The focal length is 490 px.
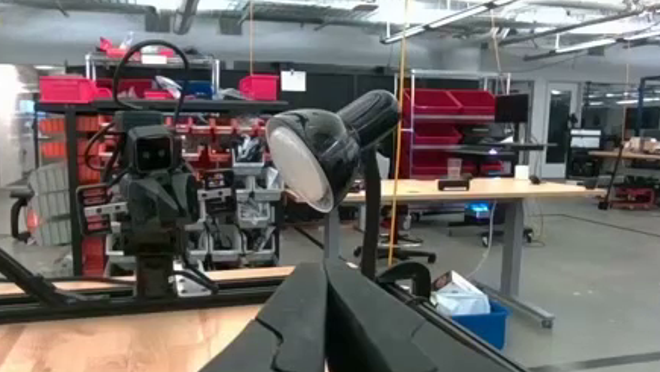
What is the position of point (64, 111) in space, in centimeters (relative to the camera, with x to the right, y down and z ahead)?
(-135.7, -38.1, 237.4)

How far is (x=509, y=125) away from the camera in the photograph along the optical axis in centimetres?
433.6

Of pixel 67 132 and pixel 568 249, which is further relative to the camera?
pixel 568 249

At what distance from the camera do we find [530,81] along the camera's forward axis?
5.691 meters

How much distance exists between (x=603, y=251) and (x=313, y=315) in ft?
16.449

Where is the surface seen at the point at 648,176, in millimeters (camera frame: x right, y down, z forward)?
(3510, -97, 5884)

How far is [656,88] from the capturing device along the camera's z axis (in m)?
5.817

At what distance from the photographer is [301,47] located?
5158mm

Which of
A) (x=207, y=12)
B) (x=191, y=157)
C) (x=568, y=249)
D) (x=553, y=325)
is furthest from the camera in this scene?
(x=207, y=12)

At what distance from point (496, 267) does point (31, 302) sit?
10.918 ft

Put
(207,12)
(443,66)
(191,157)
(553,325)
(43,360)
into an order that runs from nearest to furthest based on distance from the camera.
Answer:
1. (43,360)
2. (191,157)
3. (553,325)
4. (207,12)
5. (443,66)

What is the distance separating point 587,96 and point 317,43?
10.079ft

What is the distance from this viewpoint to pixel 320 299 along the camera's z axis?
83mm

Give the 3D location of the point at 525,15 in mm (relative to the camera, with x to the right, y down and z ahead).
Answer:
(2039, -1791, 5470)

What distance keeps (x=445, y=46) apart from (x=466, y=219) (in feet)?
7.086

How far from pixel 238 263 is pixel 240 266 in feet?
0.053

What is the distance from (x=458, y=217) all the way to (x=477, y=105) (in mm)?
972

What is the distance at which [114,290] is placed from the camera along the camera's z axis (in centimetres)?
71.3

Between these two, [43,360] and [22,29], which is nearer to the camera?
[43,360]

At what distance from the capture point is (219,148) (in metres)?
2.280

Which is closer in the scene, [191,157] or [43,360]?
[43,360]

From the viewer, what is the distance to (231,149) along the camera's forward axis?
2.283m

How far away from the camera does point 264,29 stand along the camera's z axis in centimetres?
506.7
